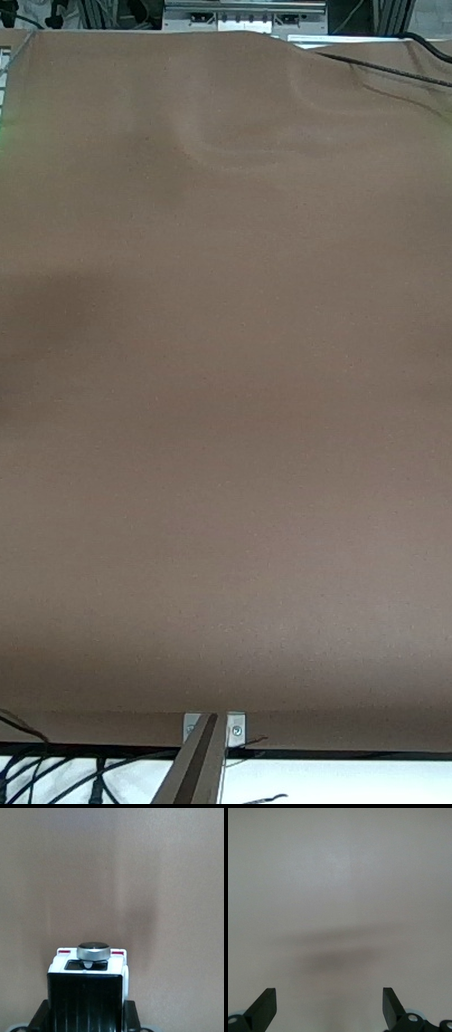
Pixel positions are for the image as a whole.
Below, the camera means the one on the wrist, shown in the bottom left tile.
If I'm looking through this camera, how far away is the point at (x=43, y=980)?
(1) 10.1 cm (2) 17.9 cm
2

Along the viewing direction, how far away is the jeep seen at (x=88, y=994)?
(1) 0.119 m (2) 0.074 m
1

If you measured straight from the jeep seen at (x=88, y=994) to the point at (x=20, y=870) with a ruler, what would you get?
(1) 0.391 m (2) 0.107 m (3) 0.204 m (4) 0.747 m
2

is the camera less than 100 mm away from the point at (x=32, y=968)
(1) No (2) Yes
1

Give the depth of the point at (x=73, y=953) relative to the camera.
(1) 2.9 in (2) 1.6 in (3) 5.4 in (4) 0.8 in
3

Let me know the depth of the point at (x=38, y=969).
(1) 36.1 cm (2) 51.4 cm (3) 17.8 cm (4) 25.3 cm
3

